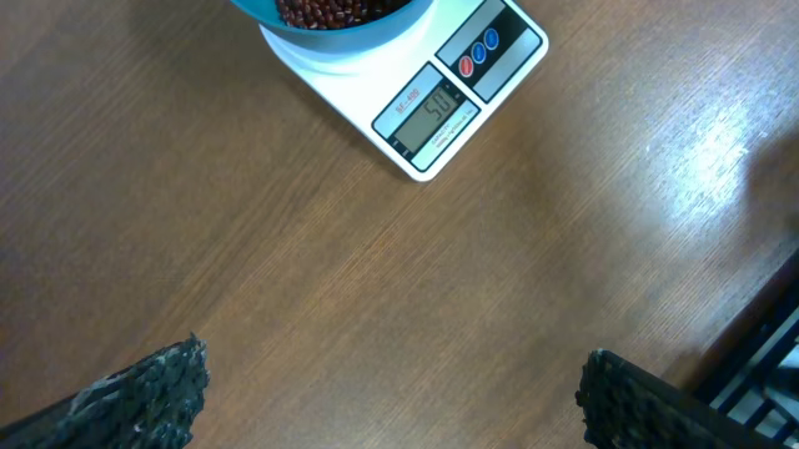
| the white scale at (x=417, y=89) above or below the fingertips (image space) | above |
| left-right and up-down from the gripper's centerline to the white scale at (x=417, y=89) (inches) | 0.5 to the right and 1.2 up |
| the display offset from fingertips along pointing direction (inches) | 9.7 |
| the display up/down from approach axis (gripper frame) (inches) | 0.6 up |
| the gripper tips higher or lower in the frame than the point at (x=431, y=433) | higher |
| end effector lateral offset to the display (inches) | 1.1 to the right |
